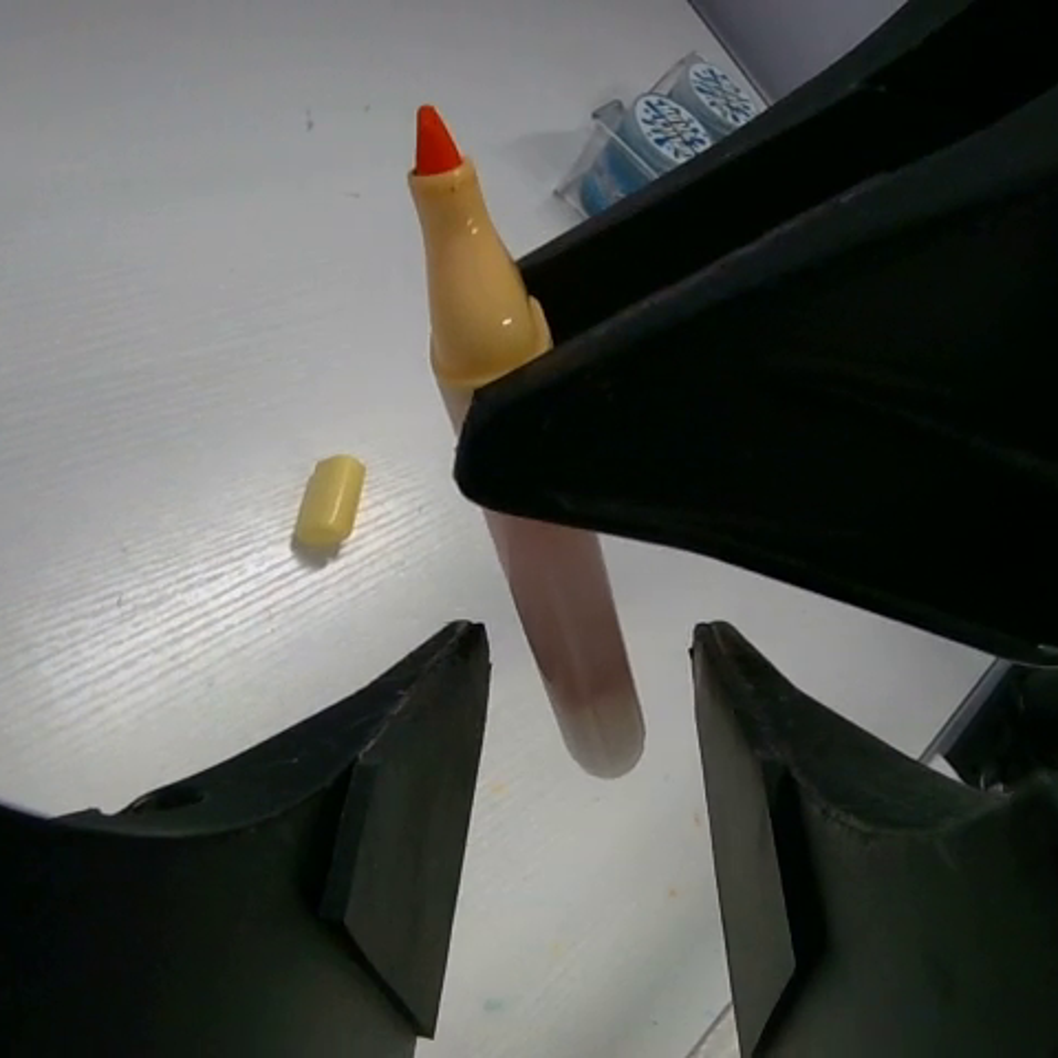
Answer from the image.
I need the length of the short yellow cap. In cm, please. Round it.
4 cm, roughly.
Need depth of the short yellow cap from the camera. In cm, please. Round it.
Its depth is about 37 cm.
